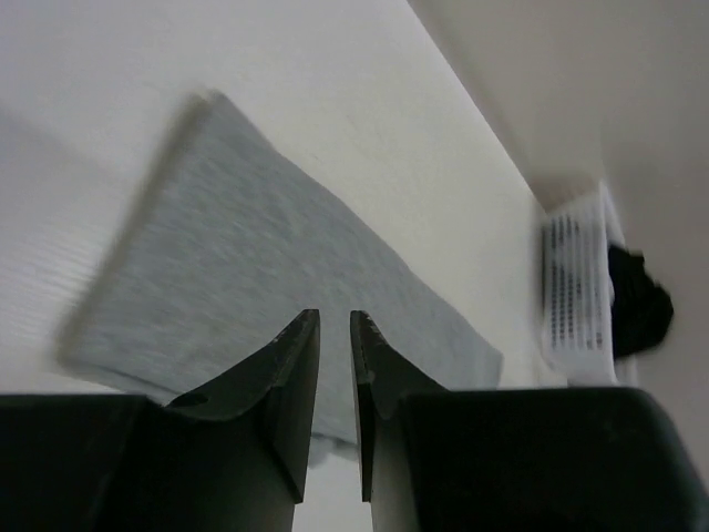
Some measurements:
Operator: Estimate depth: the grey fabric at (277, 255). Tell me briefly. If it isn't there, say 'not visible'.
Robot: Roughly 29.2 cm from the viewpoint.
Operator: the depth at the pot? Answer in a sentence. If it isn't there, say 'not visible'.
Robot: not visible
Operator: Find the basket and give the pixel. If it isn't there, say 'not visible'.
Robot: (576, 288)
